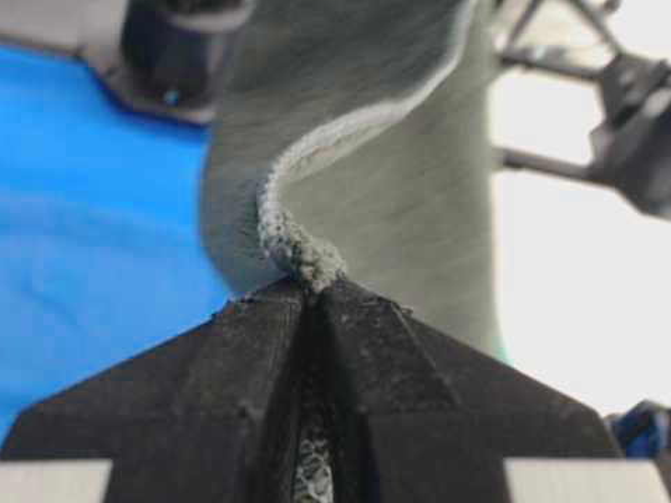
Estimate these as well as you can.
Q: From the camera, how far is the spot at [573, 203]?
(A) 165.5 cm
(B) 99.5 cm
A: B
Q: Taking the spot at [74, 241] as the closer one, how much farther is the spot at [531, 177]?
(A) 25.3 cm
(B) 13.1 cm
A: A
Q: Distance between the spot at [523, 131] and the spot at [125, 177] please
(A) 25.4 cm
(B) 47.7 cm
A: B
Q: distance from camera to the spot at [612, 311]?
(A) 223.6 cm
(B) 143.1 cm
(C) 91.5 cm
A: C
